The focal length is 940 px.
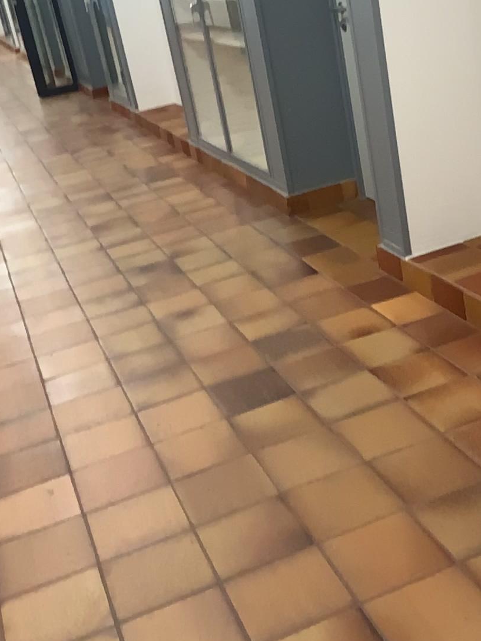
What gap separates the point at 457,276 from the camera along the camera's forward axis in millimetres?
3464

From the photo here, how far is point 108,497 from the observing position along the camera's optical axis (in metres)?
2.71

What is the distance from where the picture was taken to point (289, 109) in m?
4.82

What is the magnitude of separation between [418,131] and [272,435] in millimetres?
1433

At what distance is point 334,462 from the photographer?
2641 millimetres

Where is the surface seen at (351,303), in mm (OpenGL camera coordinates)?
(434, 66, -3643)

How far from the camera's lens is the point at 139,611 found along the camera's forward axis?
7.31 feet

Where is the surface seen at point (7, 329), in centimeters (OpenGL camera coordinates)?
(-101, -4, -419)

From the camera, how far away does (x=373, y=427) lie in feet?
9.08

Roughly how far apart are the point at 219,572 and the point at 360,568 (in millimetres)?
346

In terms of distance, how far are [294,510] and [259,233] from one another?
245 cm

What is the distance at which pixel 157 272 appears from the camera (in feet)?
14.7

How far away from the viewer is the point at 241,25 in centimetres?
468

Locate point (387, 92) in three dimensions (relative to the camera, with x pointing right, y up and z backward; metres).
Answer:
(0.55, 0.86, -3.47)

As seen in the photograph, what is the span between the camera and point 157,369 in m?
3.45
